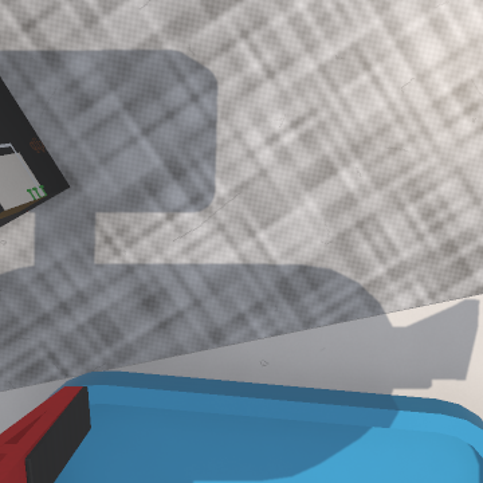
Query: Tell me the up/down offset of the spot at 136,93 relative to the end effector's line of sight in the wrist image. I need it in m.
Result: Up 0.059 meters
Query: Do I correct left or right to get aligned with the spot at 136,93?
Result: Left
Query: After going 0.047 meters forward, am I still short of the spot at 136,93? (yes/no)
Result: Yes
